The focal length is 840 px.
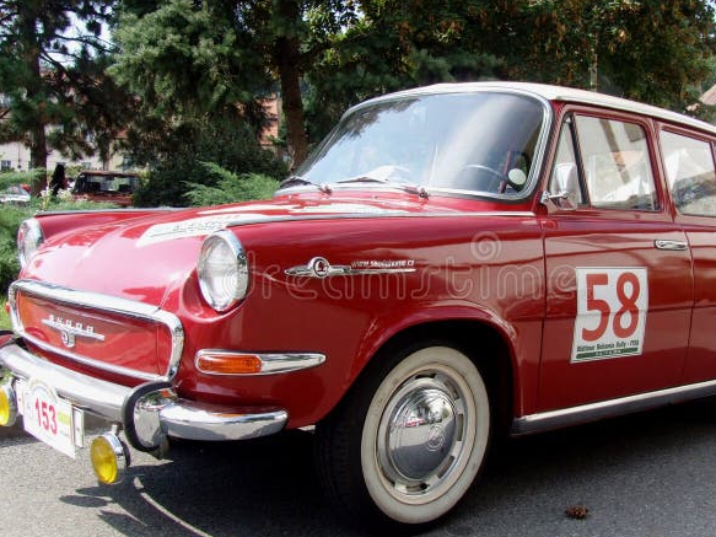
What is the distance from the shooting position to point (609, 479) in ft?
12.8

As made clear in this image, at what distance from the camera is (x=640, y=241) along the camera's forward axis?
380 centimetres

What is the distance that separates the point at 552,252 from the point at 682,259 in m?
0.93

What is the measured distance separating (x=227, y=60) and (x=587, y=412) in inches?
384

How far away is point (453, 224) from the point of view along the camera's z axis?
3200 mm

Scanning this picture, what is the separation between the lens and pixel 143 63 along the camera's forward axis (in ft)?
39.5

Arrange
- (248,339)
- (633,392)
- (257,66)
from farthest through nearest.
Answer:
(257,66), (633,392), (248,339)

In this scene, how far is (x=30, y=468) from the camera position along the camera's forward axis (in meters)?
3.96

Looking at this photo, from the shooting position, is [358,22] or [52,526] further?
[358,22]

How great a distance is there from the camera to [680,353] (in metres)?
3.96

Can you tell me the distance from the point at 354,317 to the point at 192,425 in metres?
0.63

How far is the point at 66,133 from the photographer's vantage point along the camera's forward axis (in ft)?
65.2

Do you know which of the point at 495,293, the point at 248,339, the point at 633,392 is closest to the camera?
the point at 248,339

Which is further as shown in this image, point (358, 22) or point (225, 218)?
point (358, 22)

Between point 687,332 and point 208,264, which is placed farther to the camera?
point 687,332

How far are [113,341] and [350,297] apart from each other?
85cm

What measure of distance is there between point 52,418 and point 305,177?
1.79m

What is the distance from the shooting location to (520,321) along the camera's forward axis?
10.8 ft

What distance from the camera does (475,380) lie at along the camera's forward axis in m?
3.25

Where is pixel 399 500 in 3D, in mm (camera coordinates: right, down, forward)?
(154, 851, 3095)

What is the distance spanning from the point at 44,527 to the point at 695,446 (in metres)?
3.24

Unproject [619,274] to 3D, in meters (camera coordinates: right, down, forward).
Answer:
(1.15, 0.03, 3.66)

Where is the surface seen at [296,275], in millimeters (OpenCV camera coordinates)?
(-197, 24, 2748)
